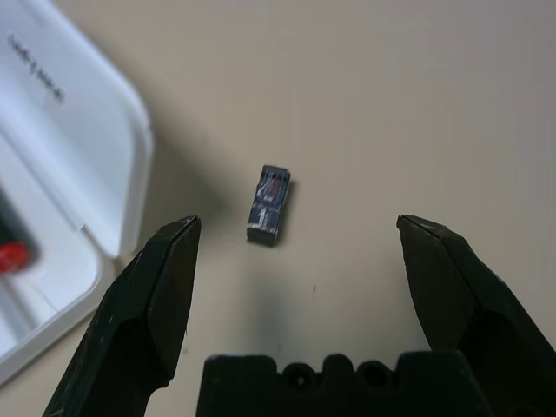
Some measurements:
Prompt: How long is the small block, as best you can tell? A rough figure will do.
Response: 4 centimetres

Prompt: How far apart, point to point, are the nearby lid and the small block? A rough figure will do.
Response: 10 centimetres

